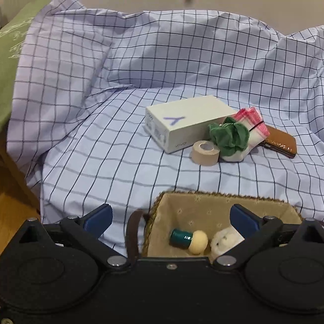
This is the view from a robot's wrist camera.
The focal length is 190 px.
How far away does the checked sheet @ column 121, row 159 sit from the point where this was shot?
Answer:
32.7cm
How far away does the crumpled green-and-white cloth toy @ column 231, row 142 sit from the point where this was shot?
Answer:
29.5cm
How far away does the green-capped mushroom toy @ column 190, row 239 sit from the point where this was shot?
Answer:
26.5cm
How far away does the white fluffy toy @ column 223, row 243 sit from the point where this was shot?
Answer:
23.7cm
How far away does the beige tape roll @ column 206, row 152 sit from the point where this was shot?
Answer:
31.0cm
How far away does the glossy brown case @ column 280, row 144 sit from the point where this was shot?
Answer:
35.4cm
